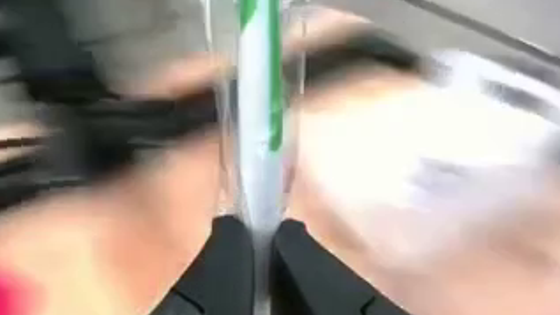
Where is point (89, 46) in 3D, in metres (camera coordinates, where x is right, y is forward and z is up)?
(-0.189, 0.545, 0.109)

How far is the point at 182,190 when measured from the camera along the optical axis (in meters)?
0.561

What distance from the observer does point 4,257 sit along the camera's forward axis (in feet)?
1.658

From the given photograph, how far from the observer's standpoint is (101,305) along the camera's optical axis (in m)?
0.454

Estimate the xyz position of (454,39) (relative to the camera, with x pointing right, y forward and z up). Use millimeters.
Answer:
(682, 2369, 469)

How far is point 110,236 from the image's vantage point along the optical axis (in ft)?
1.697

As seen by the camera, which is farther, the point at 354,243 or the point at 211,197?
the point at 211,197

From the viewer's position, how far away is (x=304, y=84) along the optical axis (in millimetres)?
681

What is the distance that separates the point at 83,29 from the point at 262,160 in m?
0.480

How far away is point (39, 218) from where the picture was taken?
546mm

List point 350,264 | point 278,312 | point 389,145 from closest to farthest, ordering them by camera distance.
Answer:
point 278,312 → point 350,264 → point 389,145

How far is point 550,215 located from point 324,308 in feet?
1.529

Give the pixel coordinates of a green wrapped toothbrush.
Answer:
[257, 20]

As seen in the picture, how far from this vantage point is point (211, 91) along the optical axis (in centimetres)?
67.8

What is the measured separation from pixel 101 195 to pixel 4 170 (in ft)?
0.392

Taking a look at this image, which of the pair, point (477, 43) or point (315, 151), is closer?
point (315, 151)

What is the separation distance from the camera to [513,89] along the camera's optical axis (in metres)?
0.524

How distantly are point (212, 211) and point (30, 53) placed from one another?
232 mm
